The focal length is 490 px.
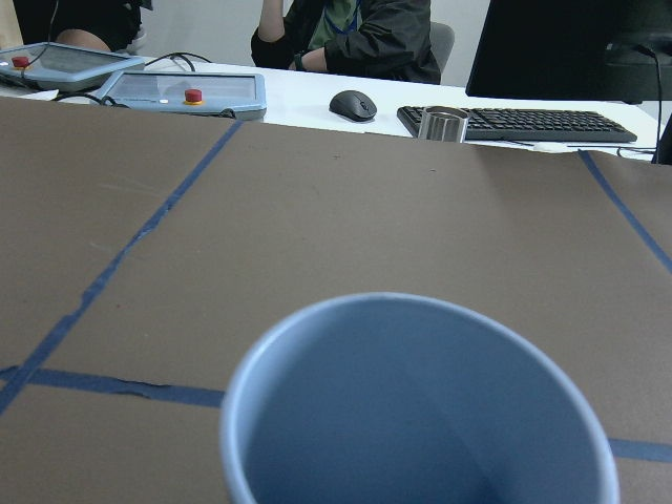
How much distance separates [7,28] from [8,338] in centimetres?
126.3

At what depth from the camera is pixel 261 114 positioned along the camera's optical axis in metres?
0.876

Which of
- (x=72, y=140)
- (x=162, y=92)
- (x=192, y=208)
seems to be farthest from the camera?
(x=162, y=92)

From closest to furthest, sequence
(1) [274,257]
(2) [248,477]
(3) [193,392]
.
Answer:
(2) [248,477]
(3) [193,392]
(1) [274,257]

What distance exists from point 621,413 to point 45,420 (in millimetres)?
280

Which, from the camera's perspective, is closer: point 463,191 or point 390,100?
point 463,191

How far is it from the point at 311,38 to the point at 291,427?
1.519 metres

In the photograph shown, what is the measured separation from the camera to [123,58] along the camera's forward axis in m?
1.058

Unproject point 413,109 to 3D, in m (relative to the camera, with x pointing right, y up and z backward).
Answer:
(0.148, 0.274, -0.945)

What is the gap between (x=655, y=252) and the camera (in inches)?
15.42

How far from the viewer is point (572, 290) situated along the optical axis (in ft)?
1.109

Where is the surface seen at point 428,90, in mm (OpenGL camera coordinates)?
(217, 379, -1153)

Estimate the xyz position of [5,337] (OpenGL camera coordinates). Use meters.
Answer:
(-0.179, -0.047, -0.261)

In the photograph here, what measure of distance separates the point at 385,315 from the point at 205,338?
0.160 m

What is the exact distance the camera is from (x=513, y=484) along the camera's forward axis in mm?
129

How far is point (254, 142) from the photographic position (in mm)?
526

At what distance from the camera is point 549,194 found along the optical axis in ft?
1.540

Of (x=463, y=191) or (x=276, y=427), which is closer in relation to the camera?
(x=276, y=427)

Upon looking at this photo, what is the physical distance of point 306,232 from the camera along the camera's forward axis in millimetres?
376

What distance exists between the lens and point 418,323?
0.467 feet

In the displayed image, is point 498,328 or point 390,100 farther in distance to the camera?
point 390,100

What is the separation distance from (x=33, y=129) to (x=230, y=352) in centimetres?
40.4

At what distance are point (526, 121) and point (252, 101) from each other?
0.522 metres
